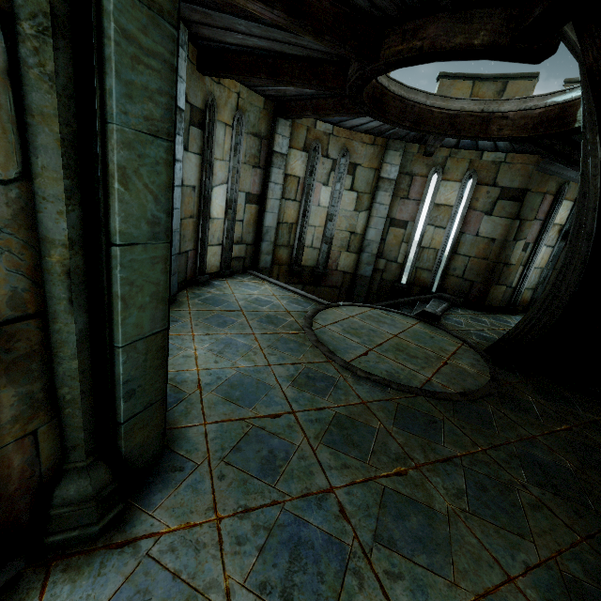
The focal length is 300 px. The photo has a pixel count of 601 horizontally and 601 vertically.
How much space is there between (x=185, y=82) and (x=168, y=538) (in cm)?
553

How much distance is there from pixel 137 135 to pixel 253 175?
243 inches

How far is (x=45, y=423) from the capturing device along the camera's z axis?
5.38 feet

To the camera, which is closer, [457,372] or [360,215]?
[457,372]

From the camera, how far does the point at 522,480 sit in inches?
117

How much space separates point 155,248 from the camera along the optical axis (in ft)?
6.04

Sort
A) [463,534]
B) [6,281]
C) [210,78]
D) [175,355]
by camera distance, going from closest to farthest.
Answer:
[6,281], [463,534], [175,355], [210,78]

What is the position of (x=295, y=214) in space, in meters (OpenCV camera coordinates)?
(-0.15, -2.46, 8.62)

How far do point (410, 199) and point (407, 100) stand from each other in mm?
3552

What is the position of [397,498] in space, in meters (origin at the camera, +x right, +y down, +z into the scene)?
(0.82, 1.67, 2.54)

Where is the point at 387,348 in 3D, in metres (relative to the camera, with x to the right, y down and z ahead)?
(1.52, 0.85, 5.27)

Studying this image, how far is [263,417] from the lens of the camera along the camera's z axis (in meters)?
3.16

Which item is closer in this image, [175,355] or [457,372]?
[175,355]

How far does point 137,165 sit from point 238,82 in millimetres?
5854

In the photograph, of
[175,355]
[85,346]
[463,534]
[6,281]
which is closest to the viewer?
[6,281]

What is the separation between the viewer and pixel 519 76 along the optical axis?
23.8 feet

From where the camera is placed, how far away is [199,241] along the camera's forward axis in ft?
20.7

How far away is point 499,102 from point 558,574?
677cm

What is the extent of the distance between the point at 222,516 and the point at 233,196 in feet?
20.9

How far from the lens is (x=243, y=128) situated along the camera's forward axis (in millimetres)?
6578

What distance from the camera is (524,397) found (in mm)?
4504

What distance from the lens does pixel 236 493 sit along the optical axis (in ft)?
7.66

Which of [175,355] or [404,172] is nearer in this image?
[175,355]
